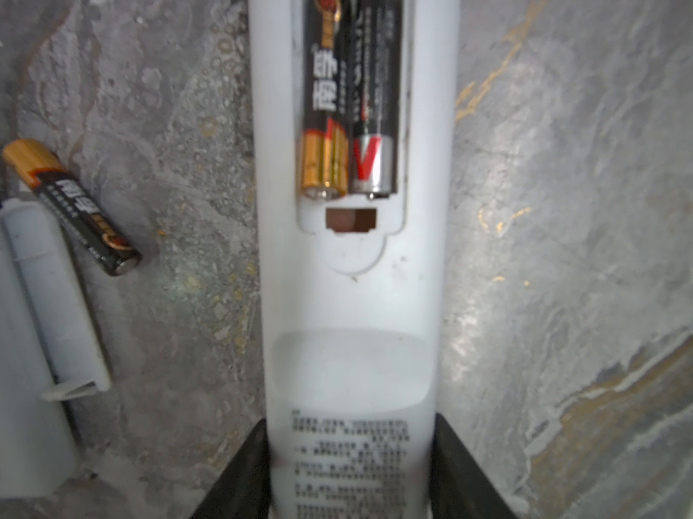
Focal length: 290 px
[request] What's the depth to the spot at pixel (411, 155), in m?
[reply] 0.066 m
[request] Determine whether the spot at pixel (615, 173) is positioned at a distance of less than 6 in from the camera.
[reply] yes
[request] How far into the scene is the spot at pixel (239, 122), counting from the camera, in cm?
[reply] 8.6 cm
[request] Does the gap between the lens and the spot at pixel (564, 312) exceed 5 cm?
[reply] yes
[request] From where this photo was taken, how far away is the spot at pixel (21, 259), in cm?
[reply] 9.4 cm
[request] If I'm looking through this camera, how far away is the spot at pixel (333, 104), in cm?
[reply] 6.3 cm
